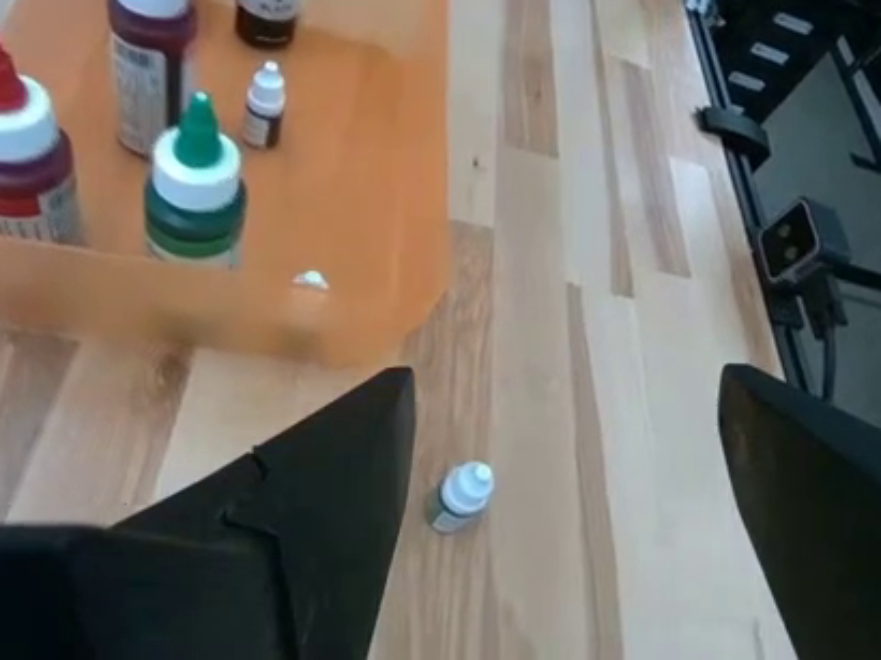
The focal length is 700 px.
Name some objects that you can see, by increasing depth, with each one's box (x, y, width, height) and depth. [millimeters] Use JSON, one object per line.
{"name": "green bottle", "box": [144, 92, 103, 175], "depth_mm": 231}
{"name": "small white bottle", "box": [430, 462, 64, 71], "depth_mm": 267}
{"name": "small white bottle", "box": [243, 60, 43, 88], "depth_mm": 350}

